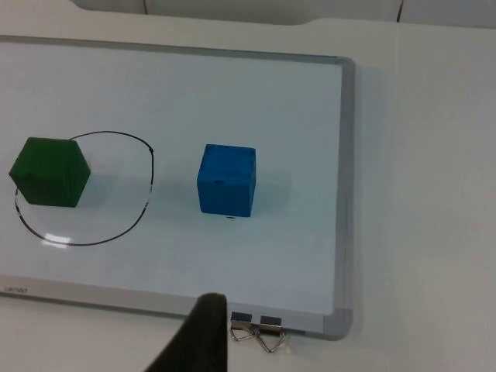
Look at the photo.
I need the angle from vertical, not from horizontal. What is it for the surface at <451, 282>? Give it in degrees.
90°
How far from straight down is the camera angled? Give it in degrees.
41°
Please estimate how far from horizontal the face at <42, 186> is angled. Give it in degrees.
85°
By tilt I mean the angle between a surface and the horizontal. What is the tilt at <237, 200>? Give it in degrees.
89°
